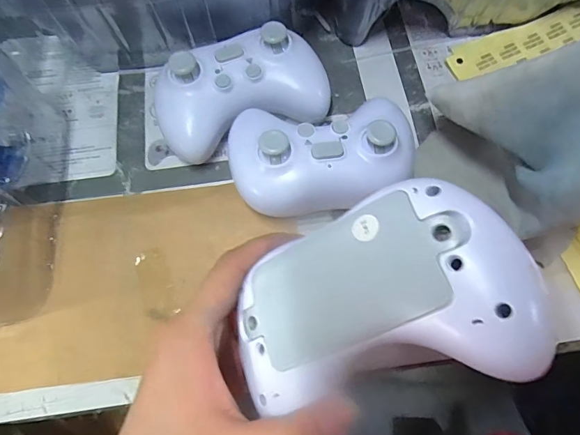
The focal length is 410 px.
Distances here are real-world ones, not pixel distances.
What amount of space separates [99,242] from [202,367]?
0.136 m

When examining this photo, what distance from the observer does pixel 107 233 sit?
0.255 metres

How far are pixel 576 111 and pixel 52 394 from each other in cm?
30.1

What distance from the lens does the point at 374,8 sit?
0.272 meters

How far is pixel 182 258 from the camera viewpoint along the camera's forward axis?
0.821 ft

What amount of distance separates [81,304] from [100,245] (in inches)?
1.45

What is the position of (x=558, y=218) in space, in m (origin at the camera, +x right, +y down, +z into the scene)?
(0.130, 0.000, 0.195)

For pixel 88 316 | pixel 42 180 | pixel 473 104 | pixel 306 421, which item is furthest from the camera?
pixel 42 180

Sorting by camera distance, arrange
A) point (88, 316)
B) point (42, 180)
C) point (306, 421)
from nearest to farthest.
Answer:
point (306, 421), point (88, 316), point (42, 180)

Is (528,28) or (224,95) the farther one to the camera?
(528,28)

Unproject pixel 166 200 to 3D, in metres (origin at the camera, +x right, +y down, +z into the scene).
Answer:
(-0.080, -0.011, 0.265)

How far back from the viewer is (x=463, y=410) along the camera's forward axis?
0.368m

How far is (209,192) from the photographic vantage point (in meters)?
0.267

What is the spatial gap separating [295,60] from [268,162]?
0.079 meters

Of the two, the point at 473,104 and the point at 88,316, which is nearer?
the point at 473,104

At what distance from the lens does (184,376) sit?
15.4 centimetres

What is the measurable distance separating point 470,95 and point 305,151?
9.3cm

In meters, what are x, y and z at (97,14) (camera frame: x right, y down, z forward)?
(-0.119, -0.126, 0.255)

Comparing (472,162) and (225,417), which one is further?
(472,162)

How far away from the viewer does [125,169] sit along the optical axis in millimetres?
277

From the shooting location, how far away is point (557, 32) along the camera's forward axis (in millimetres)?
297

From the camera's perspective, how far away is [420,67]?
0.299m

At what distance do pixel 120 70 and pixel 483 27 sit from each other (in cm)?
27.3
